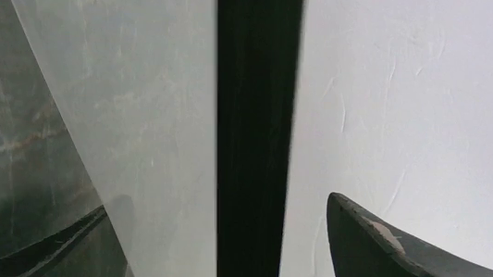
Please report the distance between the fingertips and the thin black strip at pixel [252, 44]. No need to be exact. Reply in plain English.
Distance from the fingertips to the thin black strip at pixel [252, 44]: 0.08 m.
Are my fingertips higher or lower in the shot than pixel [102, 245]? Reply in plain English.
In the shot, the fingertips appear higher than pixel [102, 245].
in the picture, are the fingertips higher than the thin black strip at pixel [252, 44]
No.
